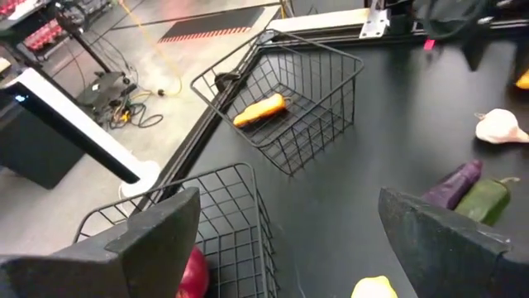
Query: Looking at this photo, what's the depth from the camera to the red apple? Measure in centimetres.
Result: 35.7
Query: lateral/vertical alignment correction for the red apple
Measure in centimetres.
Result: 10.8 left / 21.9 down
